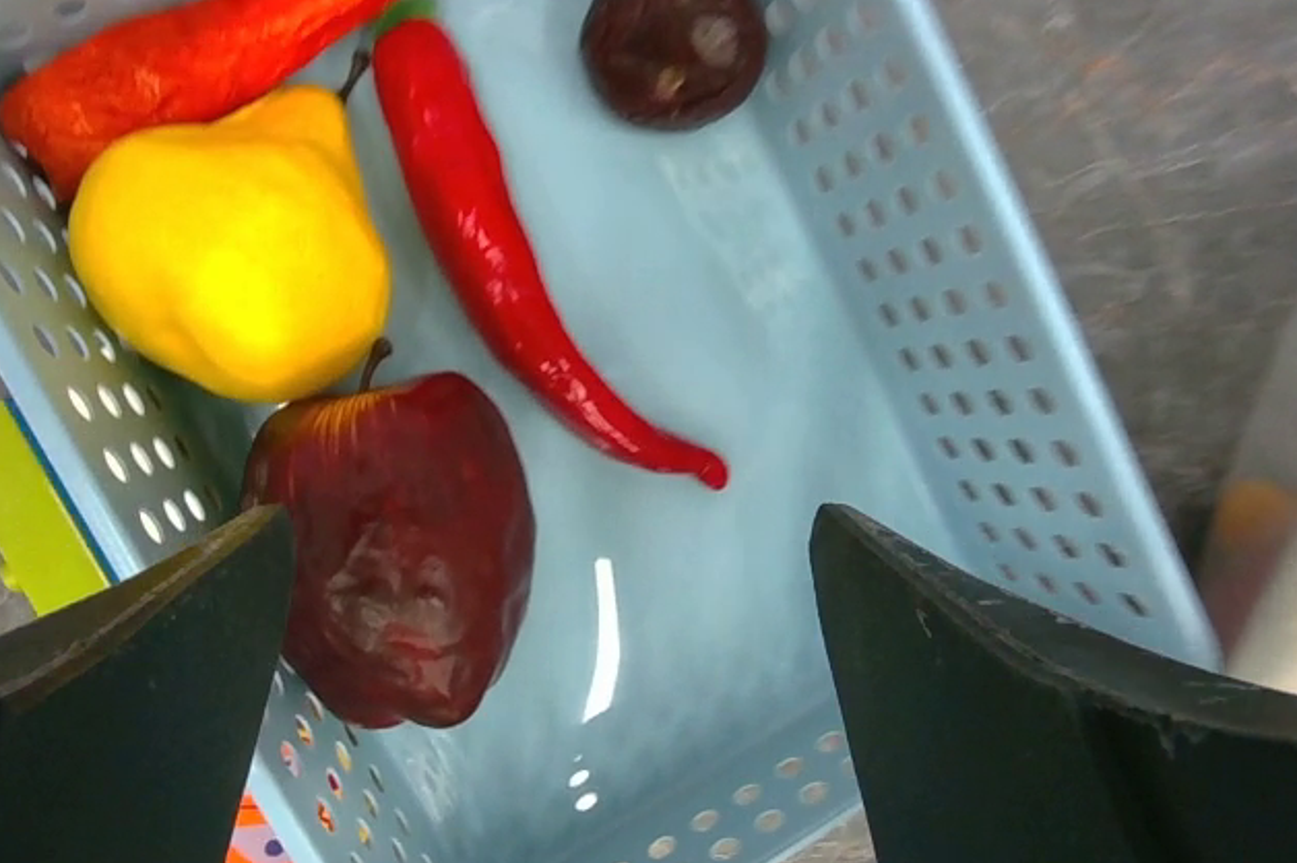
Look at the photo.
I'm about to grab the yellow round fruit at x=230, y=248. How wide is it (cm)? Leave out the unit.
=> 6.5
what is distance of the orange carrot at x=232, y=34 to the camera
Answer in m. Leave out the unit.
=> 0.223
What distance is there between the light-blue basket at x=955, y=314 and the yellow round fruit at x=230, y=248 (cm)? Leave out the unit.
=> 18.1
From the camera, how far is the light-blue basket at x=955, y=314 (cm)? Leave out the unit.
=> 23.7
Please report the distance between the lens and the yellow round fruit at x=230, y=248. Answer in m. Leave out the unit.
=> 0.189
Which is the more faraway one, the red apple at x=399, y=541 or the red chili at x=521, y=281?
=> red chili
